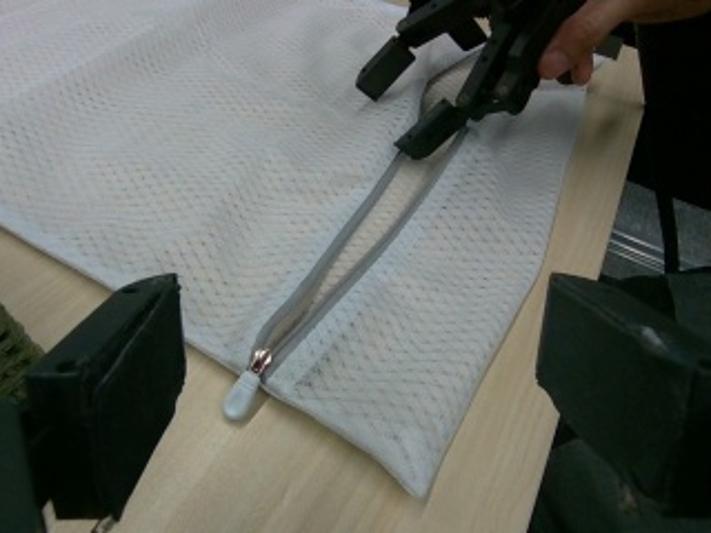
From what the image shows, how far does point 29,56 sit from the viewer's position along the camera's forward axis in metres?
0.33

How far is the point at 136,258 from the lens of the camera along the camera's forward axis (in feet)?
0.74

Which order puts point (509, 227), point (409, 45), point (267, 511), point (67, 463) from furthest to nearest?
point (409, 45) > point (509, 227) > point (267, 511) > point (67, 463)

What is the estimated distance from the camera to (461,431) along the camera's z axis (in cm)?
19.8

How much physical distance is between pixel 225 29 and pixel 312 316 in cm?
30.0

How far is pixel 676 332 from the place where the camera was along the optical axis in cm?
7.5

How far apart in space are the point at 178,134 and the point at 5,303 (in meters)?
0.14

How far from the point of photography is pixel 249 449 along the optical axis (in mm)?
180

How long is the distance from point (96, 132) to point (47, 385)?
0.27m

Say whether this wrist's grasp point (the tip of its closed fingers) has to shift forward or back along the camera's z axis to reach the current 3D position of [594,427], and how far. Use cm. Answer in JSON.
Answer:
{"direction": "back", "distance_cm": 3.1}

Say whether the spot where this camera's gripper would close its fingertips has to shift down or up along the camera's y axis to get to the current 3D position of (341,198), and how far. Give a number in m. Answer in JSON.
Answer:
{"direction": "up", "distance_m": 0.045}

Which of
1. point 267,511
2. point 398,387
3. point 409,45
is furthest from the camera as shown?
point 409,45

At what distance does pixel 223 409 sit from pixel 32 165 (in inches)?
7.35

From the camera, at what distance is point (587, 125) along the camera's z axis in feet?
1.23

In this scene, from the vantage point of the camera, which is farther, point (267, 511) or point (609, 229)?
point (609, 229)

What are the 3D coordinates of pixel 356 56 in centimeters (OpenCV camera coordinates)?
(0.0, -17.2, 39.3)

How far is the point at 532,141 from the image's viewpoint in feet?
1.14

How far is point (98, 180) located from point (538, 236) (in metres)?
0.25

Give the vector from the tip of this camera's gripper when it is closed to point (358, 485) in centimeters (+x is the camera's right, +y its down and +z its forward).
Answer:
(-0.2, 7.4, 6.5)

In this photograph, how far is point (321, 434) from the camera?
188mm

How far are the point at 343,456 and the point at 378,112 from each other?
242 mm

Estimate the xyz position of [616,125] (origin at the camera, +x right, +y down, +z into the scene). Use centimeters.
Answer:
(19.9, -10.8, 38.0)

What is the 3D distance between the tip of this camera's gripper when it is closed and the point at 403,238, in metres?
0.15

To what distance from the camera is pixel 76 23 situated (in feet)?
1.22

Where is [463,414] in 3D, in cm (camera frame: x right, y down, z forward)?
(4.4, 6.2, 20.4)

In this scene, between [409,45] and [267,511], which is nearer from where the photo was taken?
[267,511]
